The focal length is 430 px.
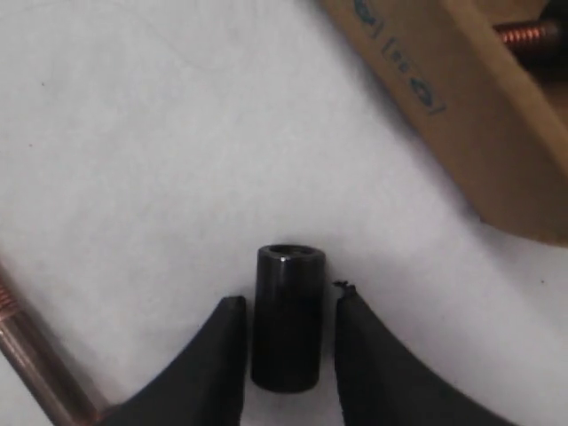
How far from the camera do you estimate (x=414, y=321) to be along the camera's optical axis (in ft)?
0.432

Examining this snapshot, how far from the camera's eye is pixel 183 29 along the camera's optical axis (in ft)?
0.408

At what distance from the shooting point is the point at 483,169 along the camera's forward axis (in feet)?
0.334

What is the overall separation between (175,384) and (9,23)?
0.361 ft

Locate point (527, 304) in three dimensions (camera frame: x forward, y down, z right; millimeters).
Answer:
(133, 33, 72)

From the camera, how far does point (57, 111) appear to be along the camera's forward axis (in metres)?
0.124

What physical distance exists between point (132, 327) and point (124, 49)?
0.263 ft

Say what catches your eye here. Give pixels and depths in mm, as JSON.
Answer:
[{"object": "box", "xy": [443, 114], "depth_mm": 101}, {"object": "black sleeve", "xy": [287, 327], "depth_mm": 110}]

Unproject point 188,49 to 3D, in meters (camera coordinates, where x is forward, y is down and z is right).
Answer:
(0.125, -0.041, -0.029)

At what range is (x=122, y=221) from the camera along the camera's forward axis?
12.7 cm

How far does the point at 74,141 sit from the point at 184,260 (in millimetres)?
46

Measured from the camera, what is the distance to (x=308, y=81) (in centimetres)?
12.6

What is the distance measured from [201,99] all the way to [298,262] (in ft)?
0.179

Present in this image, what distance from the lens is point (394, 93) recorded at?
0.118 meters

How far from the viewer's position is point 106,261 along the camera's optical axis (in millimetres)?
127
